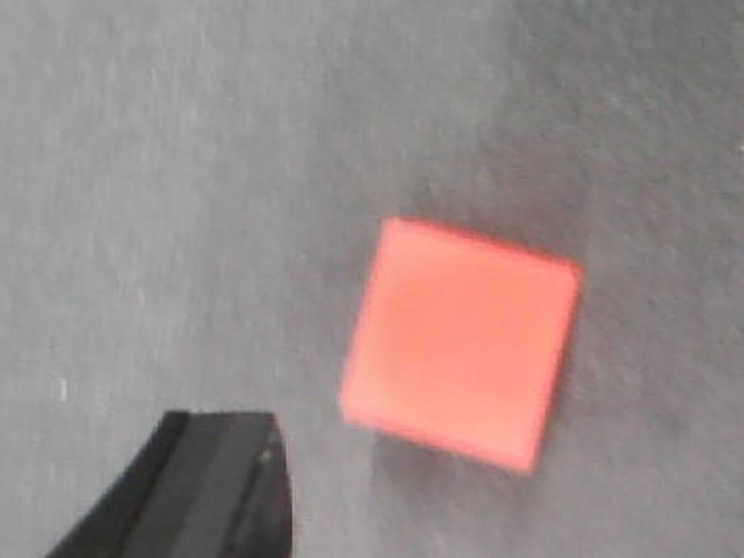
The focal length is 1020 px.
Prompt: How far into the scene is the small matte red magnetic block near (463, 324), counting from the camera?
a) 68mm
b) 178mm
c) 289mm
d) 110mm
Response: b

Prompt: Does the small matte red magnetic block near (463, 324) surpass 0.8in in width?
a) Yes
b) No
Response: a

